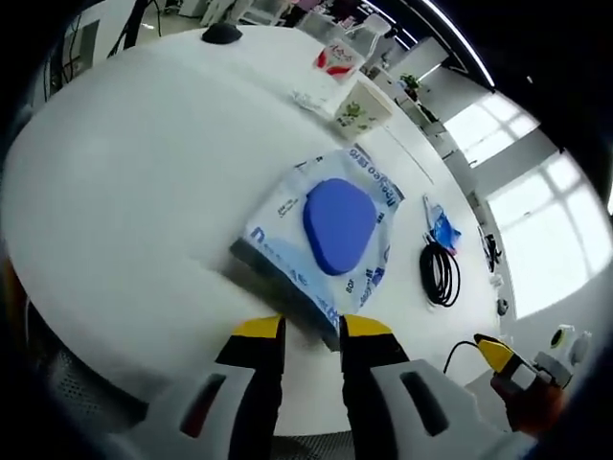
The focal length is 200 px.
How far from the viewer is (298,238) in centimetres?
15.2

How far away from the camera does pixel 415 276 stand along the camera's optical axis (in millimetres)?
249

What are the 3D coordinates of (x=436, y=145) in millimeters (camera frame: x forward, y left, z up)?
(2716, -2075, 1384)

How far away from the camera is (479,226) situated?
118.1cm

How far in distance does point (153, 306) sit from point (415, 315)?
0.887 ft

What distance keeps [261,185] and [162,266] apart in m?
0.101

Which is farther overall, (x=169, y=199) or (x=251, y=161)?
(x=251, y=161)

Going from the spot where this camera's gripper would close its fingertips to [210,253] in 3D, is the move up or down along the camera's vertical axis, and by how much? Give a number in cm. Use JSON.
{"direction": "up", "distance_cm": 3.4}

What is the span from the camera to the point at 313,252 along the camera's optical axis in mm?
157

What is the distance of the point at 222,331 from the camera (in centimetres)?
10.3

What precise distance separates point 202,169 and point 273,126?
0.103 meters

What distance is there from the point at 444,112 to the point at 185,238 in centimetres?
530.4

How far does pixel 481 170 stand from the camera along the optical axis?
7.426 ft

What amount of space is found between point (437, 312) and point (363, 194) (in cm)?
22.9

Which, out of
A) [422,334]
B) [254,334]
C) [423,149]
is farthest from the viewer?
[423,149]

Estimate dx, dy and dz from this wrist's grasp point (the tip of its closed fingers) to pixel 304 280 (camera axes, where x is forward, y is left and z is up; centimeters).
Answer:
(0.3, 0.3, 1.7)

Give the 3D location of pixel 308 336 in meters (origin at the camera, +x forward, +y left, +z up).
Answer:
(0.133, 0.002, -0.080)

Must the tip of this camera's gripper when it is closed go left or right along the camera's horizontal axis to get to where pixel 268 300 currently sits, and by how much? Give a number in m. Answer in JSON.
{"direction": "left", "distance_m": 0.027}

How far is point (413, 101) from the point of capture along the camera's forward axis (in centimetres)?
248.9

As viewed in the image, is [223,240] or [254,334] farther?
[223,240]

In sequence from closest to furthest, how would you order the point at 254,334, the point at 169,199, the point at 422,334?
the point at 254,334 → the point at 169,199 → the point at 422,334

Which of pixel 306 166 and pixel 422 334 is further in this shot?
pixel 422 334

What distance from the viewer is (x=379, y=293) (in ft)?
0.635

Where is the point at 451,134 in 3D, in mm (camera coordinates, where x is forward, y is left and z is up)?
(3130, -2892, 1935)

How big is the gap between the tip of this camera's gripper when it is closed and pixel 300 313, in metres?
0.019

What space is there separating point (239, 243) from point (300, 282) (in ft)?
0.141

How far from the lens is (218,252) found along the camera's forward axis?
4.78 inches
